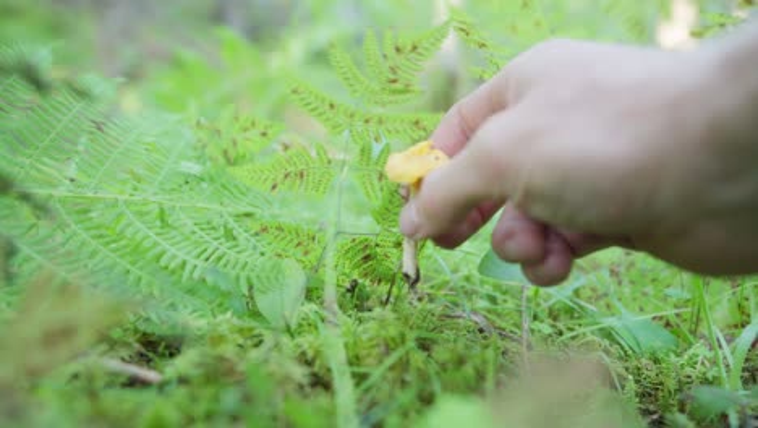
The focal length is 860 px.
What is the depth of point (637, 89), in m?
0.287
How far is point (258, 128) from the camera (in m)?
0.522
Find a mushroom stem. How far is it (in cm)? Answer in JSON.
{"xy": [410, 248], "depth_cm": 36.4}
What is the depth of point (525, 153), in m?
0.295
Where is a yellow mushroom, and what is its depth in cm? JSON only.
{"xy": [412, 184], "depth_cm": 35.3}
